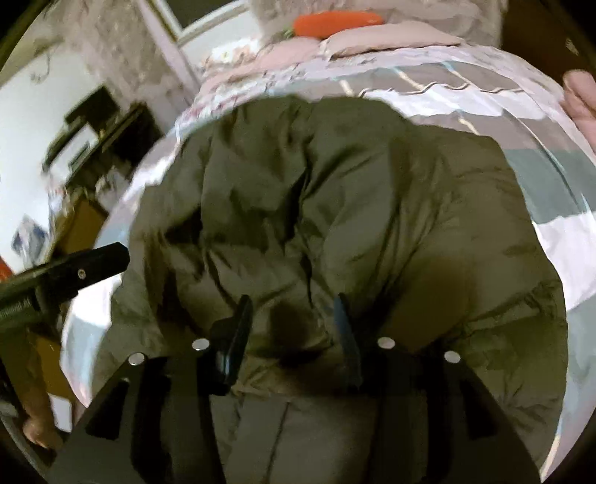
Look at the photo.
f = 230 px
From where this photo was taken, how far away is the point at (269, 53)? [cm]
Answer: around 80.5 cm
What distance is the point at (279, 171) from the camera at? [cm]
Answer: around 17.5 cm
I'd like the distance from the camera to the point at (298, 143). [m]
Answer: around 0.175 m
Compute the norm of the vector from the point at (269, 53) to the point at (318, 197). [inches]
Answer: around 42.4 in
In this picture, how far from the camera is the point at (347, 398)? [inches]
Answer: around 5.6 in
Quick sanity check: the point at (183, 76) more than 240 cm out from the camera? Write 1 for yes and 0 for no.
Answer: 0
